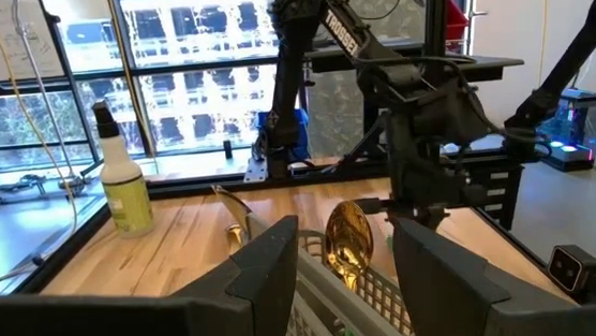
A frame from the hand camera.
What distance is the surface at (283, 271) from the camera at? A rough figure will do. It's about 8 cm away.
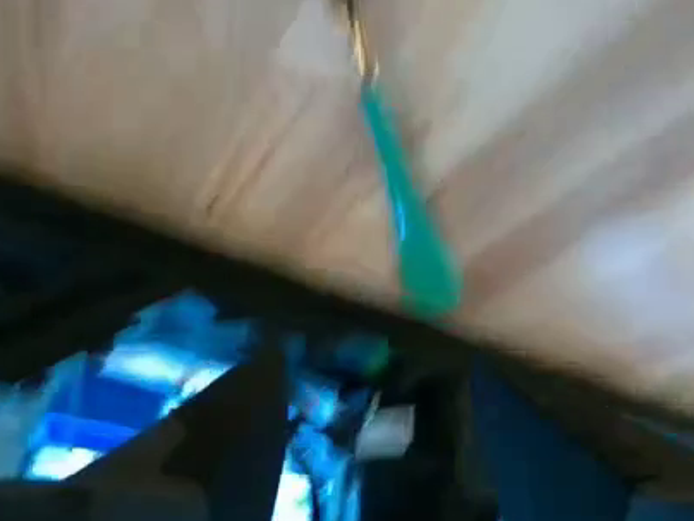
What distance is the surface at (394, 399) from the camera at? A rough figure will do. It's about 23 cm away.
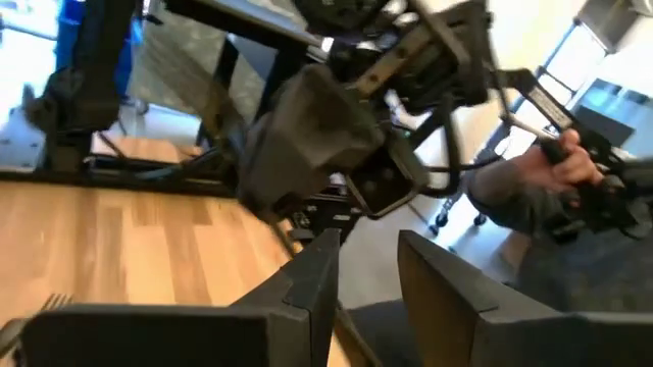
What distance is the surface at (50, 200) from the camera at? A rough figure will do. It's about 45 cm away.
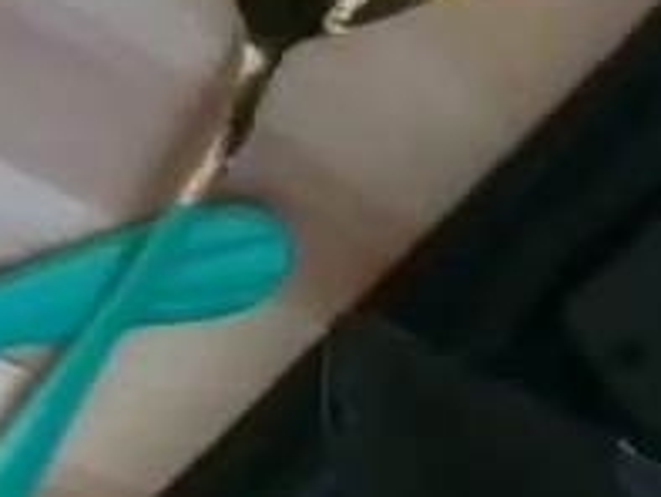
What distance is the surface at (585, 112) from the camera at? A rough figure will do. It's about 18 cm away.
